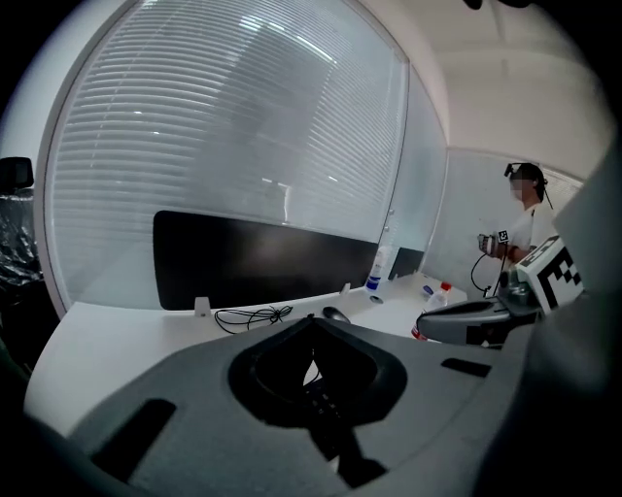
**Pixel x=394, y=264 and pixel x=401, y=157: distance? Report lengths in inches.**
26.3

**Let me know the depth of pixel x=234, y=166. Report lengths in inches.**
11.9

**How far into the scene is pixel x=422, y=206, counting from the camera? Report lengths in inches.**
39.6

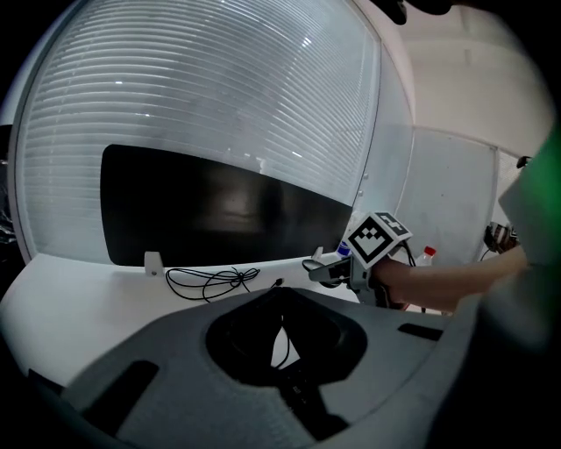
**Pixel x=238, y=185 and pixel x=344, y=140: distance? Report lengths in inches.**
19.0

**Let me know the depth of pixel x=308, y=102. Report lengths in inches.**
12.7

**How far into the scene is pixel x=290, y=199, counting from the camera? Report lengths in inches.**
14.1

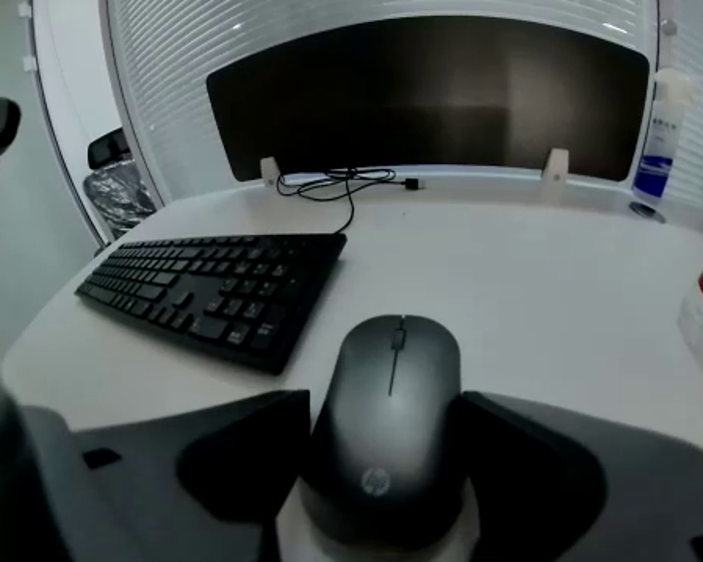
**Pixel x=351, y=97 and pixel x=262, y=227: distance? Report lengths in inches.**
10.2

**Let me know the depth of pixel x=550, y=130. Report lengths in inches.**
10.4

**How far into the scene is pixel x=317, y=293, counting from the camera? Report lengths in inches.**
6.5

